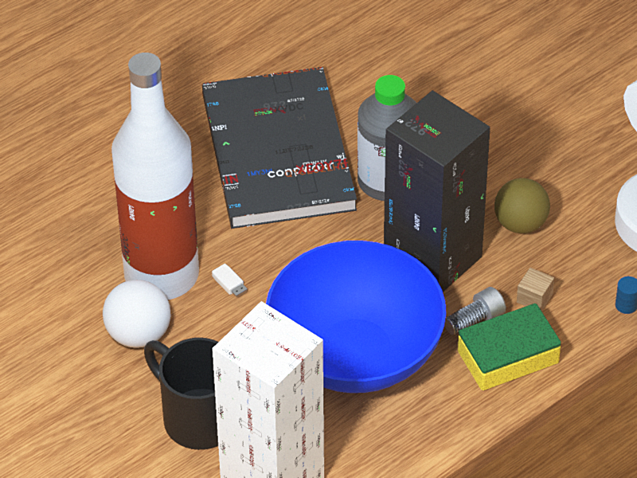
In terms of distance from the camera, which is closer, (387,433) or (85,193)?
(387,433)

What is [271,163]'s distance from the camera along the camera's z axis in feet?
9.02

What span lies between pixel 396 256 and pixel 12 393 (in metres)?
0.40

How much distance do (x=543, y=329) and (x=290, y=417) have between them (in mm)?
333

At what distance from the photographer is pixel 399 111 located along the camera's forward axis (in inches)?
104.74

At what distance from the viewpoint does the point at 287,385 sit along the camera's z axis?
233.4 centimetres

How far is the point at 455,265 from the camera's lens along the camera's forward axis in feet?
8.69

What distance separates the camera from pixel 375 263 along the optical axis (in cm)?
263.3

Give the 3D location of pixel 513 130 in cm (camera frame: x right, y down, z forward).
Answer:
(20.7, -11.5, 280.2)

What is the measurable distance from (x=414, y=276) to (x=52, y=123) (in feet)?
1.49

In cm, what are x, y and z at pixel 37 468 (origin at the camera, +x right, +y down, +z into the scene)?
(-26.8, 21.8, 252.5)

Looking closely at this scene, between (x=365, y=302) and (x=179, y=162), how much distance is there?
10.02 inches

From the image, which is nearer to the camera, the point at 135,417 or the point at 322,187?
the point at 135,417

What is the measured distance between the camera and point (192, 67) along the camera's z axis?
286.5cm

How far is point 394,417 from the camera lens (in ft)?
8.40

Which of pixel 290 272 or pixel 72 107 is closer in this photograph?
pixel 290 272

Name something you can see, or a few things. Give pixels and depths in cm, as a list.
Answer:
- block (535, 288): 262.8 cm
- bottle (154, 187): 252.6 cm

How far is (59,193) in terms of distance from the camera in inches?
108.22
